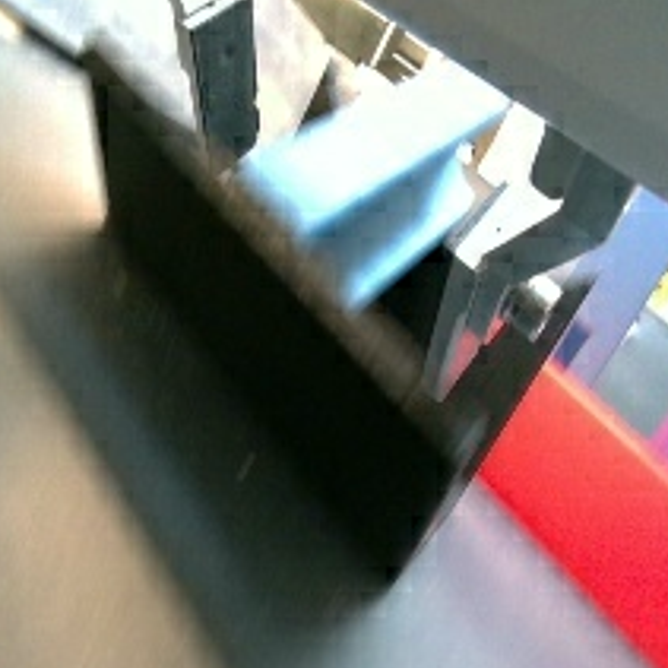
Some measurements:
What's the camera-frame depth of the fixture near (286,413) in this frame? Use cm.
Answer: 11.5 centimeters
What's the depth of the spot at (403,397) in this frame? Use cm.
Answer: 8.6 centimeters
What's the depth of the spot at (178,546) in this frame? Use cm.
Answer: 7.9 centimeters
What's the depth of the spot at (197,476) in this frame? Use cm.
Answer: 9.5 centimeters
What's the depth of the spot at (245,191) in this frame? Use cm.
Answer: 10.4 centimeters
